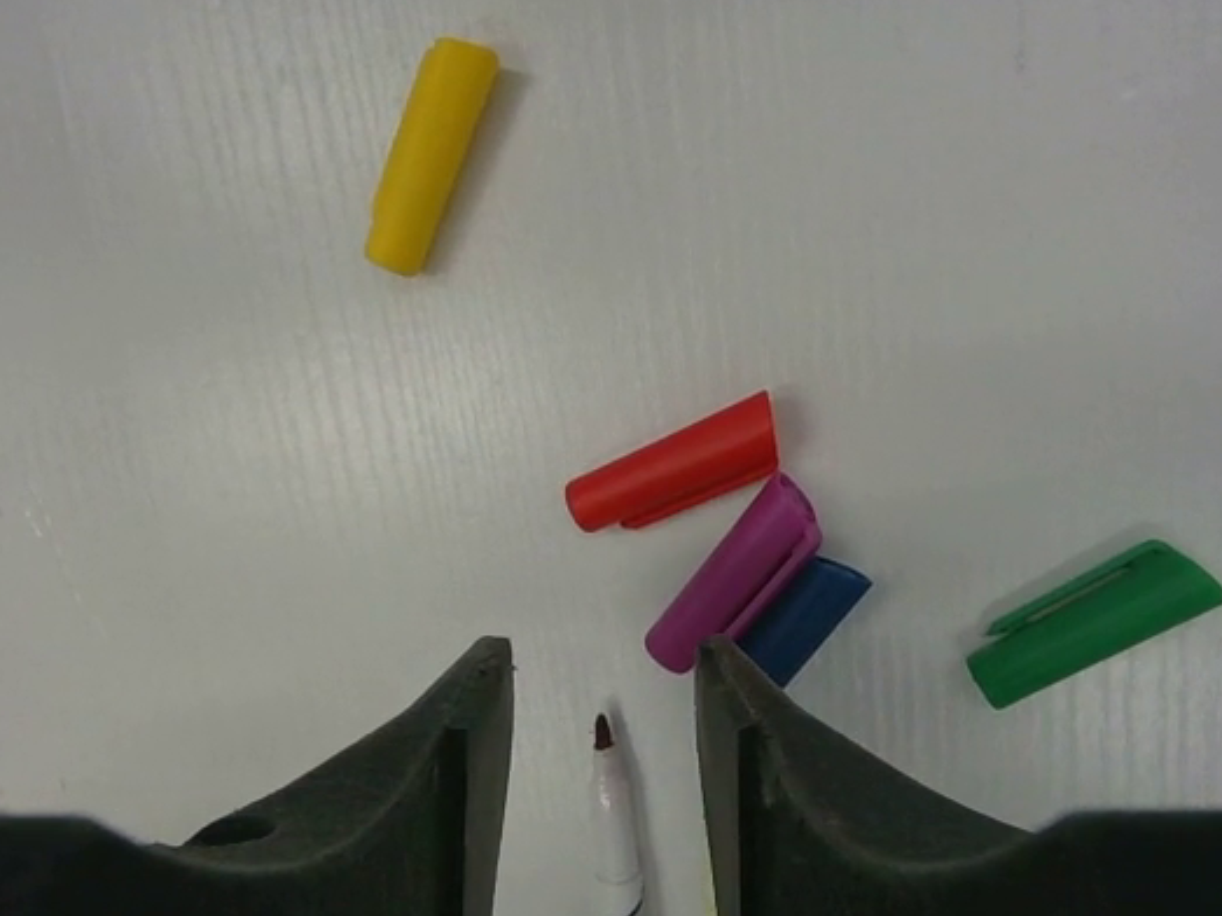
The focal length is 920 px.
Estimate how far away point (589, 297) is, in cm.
17.1
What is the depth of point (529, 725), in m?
0.195
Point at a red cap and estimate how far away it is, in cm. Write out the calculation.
Position in the image: (716, 454)
Endpoints: (576, 523), (772, 430)
Span in pixels = √((772 − 576)² + (523 − 430)²) = 217 px
True span ≈ 4.0 cm
Depth = focal length × true span / span in pixels = 920 × 4.0 / 217 = 17.0 cm
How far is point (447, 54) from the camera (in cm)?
15.8
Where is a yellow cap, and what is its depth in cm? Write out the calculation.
Position in the image: (456, 78)
Endpoints: (384, 268), (468, 43)
Span in pixels = √((468 − 384)² + (268 − 43)²) = 240 px
True span ≈ 4.1 cm
Depth = focal length × true span / span in pixels = 920 × 4.1 / 240 = 15.7 cm
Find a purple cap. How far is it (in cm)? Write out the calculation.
Position in the image: (772, 540)
Endpoints: (670, 669), (805, 499)
Span in pixels = √((805 − 670)² + (669 − 499)²) = 217 px
True span ≈ 4.1 cm
Depth = focal length × true span / span in pixels = 920 × 4.1 / 217 = 17.4 cm
